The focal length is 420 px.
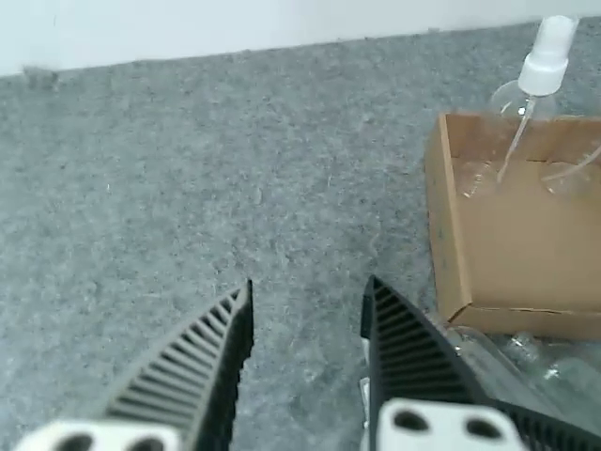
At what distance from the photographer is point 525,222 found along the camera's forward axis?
0.325 meters

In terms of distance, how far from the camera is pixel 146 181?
356 millimetres

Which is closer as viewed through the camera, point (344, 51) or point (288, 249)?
point (288, 249)

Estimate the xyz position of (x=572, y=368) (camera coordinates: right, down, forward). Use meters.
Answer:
(0.174, 0.090, 0.271)

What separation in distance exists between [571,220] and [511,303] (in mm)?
90

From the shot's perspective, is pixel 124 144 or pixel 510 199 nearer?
pixel 510 199

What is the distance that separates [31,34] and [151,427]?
452 mm

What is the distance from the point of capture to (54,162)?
370mm

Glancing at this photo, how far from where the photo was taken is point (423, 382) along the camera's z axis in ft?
0.289

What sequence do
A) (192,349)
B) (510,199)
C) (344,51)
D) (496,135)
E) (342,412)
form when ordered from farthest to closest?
1. (344,51)
2. (510,199)
3. (496,135)
4. (342,412)
5. (192,349)

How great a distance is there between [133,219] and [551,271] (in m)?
0.316

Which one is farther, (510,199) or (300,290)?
(510,199)

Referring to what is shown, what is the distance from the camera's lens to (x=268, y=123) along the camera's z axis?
0.386 meters

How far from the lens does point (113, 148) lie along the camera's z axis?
375 millimetres

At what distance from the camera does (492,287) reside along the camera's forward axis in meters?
0.300

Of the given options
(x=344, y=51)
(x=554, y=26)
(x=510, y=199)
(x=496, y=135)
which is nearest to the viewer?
(x=554, y=26)

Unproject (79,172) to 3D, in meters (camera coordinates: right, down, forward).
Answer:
(-0.188, -0.047, 0.363)

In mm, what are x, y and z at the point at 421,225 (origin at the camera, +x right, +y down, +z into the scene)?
(94, -2, 326)

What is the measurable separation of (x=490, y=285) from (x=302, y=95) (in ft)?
0.776

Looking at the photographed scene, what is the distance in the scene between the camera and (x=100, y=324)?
0.295 meters

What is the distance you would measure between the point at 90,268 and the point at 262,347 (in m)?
0.144

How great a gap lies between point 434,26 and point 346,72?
113 millimetres

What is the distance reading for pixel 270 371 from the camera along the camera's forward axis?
10.81 inches
